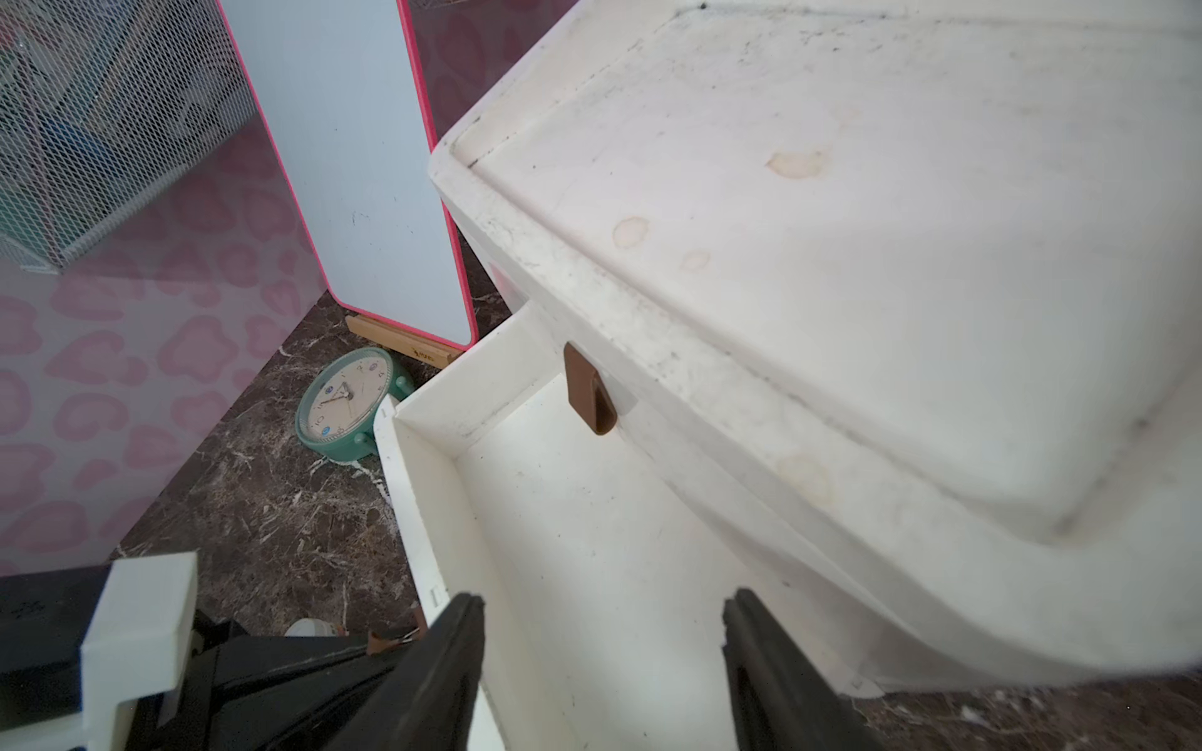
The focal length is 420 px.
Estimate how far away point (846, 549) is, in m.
0.078
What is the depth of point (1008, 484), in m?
0.077
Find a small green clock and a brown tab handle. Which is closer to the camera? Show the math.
Small green clock: pixel (335, 413), depth ≈ 47.0 cm
Brown tab handle: pixel (590, 400), depth ≈ 16.4 cm
Compare the depths: 16.4 < 47.0
Answer: brown tab handle
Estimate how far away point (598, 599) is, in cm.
23.6
